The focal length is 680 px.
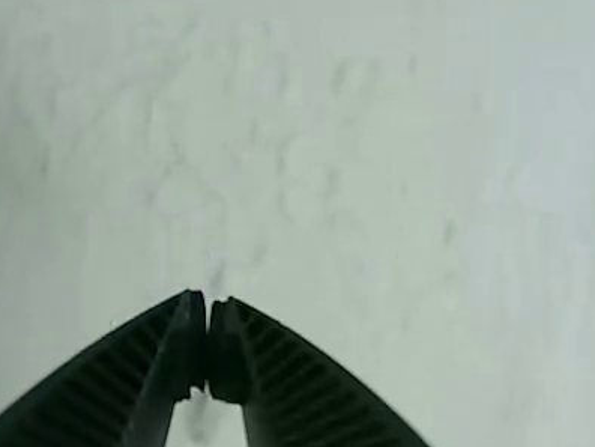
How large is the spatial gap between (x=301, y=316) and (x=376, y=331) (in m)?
0.034

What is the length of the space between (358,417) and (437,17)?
0.950 feet

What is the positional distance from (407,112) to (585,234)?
0.100 meters

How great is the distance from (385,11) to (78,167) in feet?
0.563

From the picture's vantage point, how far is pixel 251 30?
0.336 meters

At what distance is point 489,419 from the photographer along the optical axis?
30.5cm

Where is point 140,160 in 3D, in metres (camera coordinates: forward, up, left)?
(0.315, 0.030, 0.074)

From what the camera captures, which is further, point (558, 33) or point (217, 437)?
point (558, 33)

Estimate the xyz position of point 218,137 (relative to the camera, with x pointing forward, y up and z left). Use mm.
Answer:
(322, 41, 38)

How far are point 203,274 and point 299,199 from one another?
57 mm

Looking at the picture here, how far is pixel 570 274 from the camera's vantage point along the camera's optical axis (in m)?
0.324

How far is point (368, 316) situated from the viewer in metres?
0.310

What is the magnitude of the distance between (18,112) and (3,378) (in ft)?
0.405

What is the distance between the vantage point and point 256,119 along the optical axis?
0.326 m

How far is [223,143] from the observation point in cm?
32.1

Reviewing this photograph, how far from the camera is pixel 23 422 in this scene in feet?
0.304

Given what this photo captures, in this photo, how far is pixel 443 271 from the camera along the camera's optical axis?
31.8cm

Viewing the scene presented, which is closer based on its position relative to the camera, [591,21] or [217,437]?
[217,437]

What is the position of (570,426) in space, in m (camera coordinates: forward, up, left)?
(0.308, -0.088, -0.118)

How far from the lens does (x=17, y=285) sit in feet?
0.969
